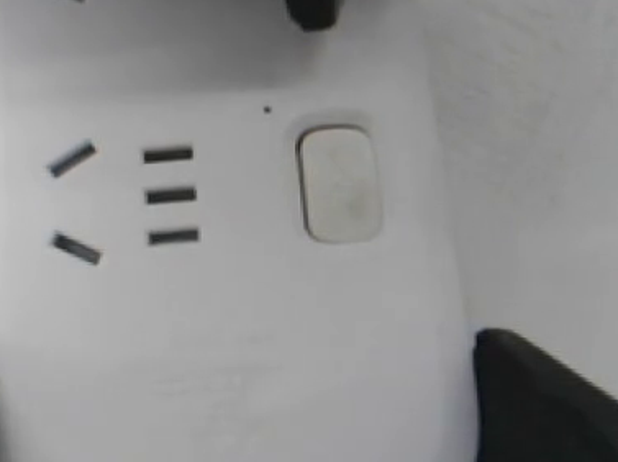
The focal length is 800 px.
from the camera's view, the power strip is, relative to the switch, on the left.
Vertical direction of the switch from the power strip in the frame: up
